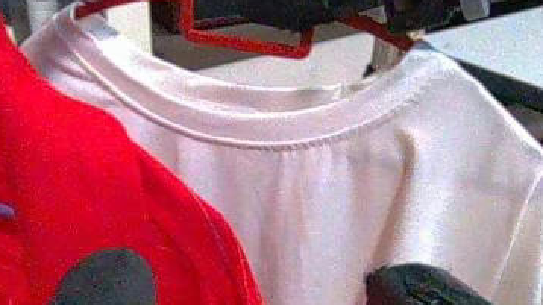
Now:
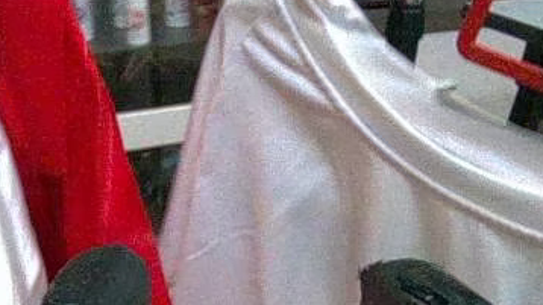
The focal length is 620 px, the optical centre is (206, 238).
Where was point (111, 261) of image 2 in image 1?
on the gripper
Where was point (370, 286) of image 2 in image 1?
on the gripper
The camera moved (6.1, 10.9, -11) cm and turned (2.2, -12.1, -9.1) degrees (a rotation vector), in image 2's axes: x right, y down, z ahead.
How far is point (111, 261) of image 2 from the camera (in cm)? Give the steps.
Match in image 1: it moves with the camera, so can't triangulate
Depth ≈ 9.2 cm
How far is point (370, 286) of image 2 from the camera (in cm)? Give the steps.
Match in image 1: it moves with the camera, so can't triangulate
Depth ≈ 9.5 cm
